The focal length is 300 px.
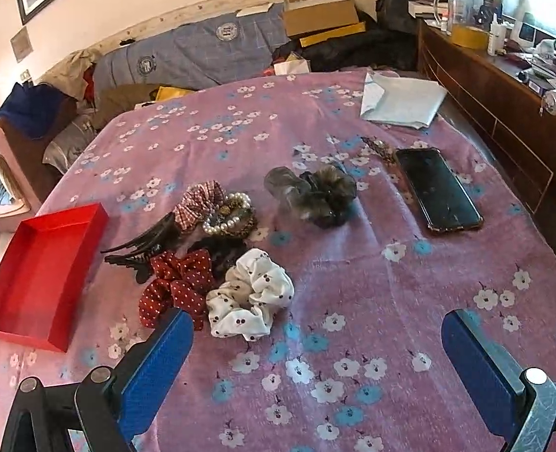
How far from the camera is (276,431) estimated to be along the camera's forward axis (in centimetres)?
20.3

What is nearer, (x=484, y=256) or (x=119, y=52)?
(x=484, y=256)

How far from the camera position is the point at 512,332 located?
8.09 inches

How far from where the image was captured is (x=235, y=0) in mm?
1461

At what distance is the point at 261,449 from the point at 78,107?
7.607ft

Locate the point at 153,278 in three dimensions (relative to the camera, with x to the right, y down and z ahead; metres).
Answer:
(-0.152, 0.062, 0.338)

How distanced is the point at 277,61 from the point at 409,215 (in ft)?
4.090

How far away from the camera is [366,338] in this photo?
0.805ft

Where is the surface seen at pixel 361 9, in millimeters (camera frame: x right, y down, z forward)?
(443, -1275, 1383)

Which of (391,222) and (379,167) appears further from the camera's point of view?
(379,167)

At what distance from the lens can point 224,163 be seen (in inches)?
18.66

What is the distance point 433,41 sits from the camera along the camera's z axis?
0.773 m

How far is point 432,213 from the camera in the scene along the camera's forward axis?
31.5cm

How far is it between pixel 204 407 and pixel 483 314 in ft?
0.893

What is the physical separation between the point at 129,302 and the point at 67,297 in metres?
0.097

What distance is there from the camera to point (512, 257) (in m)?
0.253

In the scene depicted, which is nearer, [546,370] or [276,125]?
[546,370]
